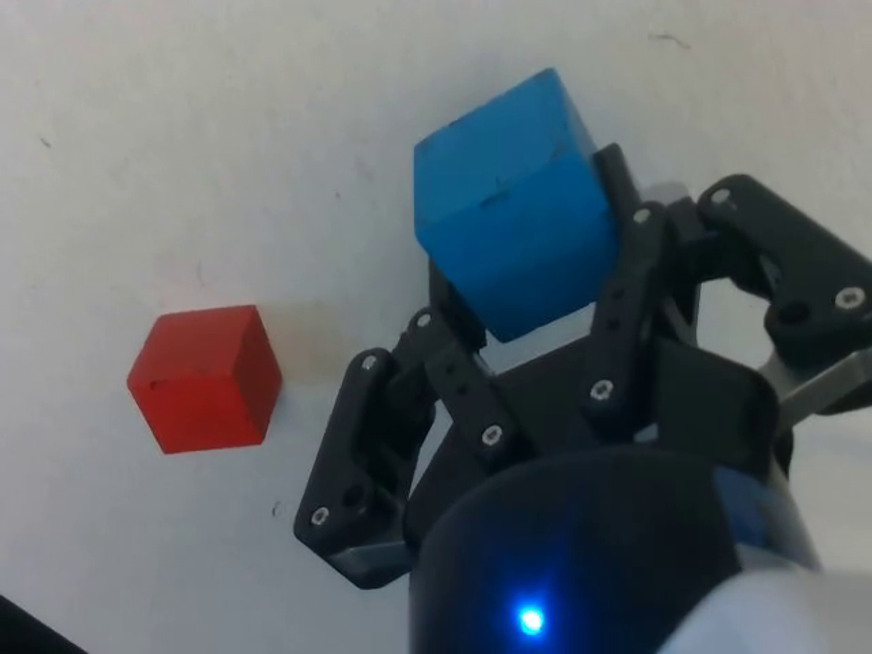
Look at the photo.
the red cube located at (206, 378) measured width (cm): 7.4
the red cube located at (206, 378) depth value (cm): 36.7
